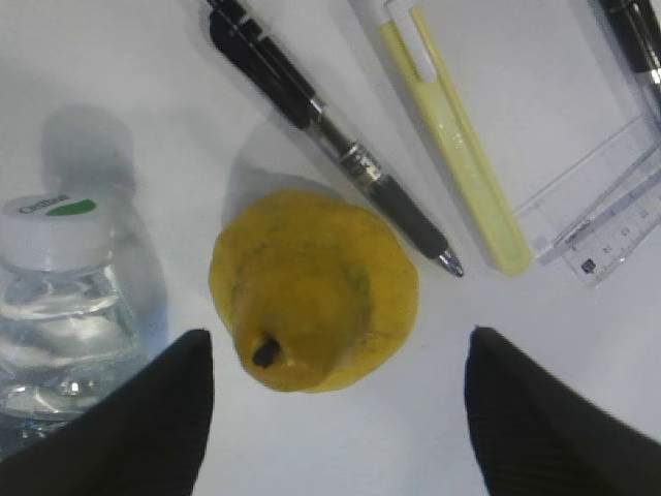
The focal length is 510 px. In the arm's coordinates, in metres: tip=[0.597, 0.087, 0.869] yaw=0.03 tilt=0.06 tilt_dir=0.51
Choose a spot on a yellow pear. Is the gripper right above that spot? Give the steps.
Yellow pear: at (311, 290)
Where the gripper would land: (337, 333)
Error right in the image ≈ -0.007 m
Error up in the image ≈ 0.009 m
Image right, in the arm's axes = (cos(yaw), sin(yaw)) = (cos(0.03), sin(0.03)) = (1.000, 0.030)
Image up, in the arm's axes = (-sin(yaw), cos(yaw)) = (-0.030, 1.000)
Move = error right · image right + error up · image up = -0.007 · (1.000, 0.030) + 0.009 · (-0.030, 1.000) = (-0.007, 0.009) m
Goal = tip + move = (0.597, 0.087) + (-0.007, 0.009) = (0.590, 0.096) m
Length of the move = √((-0.007)² + 0.009²) = 0.011 m
Lined up (within 0.02 m)? 0.011 < 0.02, so yes
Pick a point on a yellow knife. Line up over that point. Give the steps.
Yellow knife: at (454, 145)
Where the gripper would land: (337, 333)
Error right in the image ≈ 0.048 m
Error up in the image ≈ 0.037 m
Image right, in the arm's axes = (cos(yaw), sin(yaw)) = (cos(0.03), sin(0.03)) = (1.000, 0.030)
Image up, in the arm's axes = (-sin(yaw), cos(yaw)) = (-0.030, 1.000)
Move = error right · image right + error up · image up = 0.048 · (1.000, 0.030) + 0.037 · (-0.030, 1.000) = (0.047, 0.038) m
Goal = tip + move = (0.597, 0.087) + (0.047, 0.038) = (0.644, 0.125) m
Length of the move = √(0.047² + 0.038²) = 0.060 m
Lined up before the move (within 0.02 m)? 0.060 ≥ 0.02, so no
